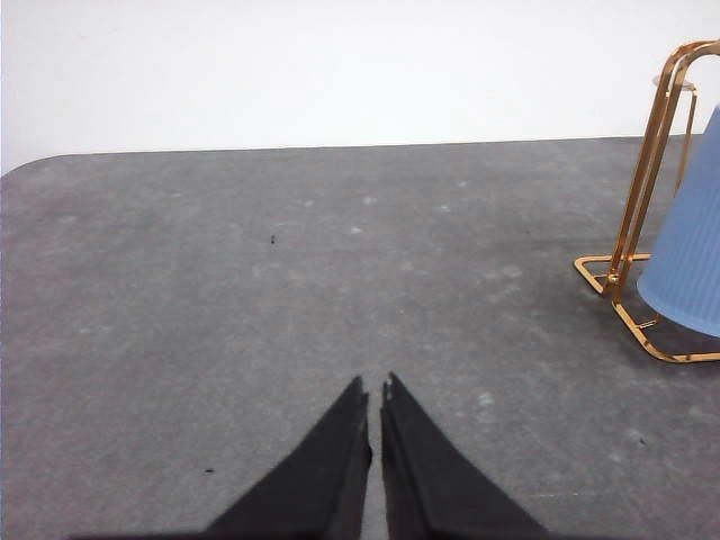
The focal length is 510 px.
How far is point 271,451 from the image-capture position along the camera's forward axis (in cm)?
26.1

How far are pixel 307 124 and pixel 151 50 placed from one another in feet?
0.69

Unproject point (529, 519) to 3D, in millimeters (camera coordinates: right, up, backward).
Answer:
(22, -35, -72)

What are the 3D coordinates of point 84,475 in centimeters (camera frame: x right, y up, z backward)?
(-14.1, -10.0, -25.0)

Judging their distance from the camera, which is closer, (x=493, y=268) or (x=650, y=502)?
(x=650, y=502)

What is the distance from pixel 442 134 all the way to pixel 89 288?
49.0 centimetres

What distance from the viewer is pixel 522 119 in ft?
2.33

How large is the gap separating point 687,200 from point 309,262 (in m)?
0.27

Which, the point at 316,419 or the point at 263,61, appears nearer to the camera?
the point at 316,419

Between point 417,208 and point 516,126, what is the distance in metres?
0.28

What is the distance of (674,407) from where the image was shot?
0.930 ft

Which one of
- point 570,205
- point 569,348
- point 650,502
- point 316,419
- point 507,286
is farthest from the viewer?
point 570,205

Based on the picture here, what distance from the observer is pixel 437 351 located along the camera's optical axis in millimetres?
328

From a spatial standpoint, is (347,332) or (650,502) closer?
(650,502)

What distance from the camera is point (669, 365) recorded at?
0.31 m

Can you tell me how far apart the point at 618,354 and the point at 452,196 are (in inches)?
10.73

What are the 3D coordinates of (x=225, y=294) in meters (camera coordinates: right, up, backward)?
(-0.113, -0.019, -0.389)

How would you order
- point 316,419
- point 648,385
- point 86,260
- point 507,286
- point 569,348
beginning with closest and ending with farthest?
1. point 316,419
2. point 648,385
3. point 569,348
4. point 507,286
5. point 86,260

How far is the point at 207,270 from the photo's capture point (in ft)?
1.38

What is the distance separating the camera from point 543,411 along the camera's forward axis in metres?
0.28

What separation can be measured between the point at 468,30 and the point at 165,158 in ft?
1.40

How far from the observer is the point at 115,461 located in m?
0.26

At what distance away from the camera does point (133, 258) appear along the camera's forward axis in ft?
1.45
